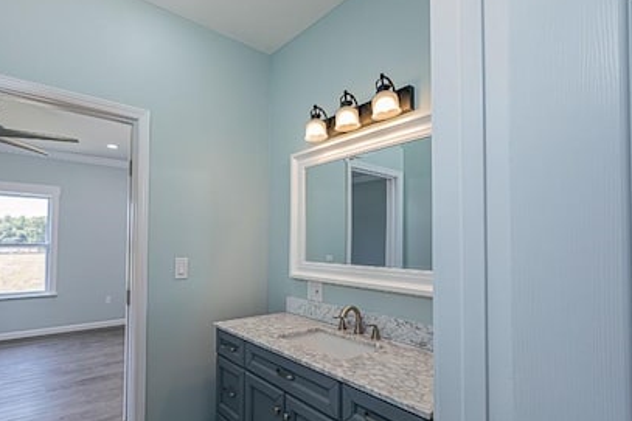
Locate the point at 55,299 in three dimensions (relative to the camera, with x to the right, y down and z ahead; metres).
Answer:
(-3.80, 1.29, 4.58)

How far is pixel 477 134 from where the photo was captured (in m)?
0.64

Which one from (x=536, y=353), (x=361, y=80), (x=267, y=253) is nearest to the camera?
(x=536, y=353)

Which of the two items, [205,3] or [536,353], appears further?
[205,3]

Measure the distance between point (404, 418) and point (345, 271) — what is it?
991mm

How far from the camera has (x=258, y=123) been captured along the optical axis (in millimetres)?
2552

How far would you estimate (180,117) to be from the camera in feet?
7.02

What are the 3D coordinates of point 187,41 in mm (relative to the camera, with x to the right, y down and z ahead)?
(-828, -1045, 2214)

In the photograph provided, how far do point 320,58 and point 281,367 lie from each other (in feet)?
5.94

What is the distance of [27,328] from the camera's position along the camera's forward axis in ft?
14.0

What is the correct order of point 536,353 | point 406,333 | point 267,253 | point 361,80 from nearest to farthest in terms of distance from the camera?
point 536,353 → point 406,333 → point 361,80 → point 267,253

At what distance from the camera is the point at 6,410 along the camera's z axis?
2.46 meters

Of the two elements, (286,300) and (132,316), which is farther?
(286,300)

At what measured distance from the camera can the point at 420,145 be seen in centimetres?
179

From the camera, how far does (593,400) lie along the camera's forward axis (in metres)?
0.46

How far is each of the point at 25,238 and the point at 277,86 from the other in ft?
14.6

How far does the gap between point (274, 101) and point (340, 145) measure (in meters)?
0.78

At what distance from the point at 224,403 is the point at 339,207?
1.26 metres

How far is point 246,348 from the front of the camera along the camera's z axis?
5.48ft

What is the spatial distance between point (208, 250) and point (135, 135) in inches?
31.8

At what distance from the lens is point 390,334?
177cm

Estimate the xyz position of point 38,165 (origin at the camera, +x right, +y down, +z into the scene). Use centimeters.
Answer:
(-396, -63, 458)

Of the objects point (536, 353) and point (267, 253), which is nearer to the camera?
point (536, 353)
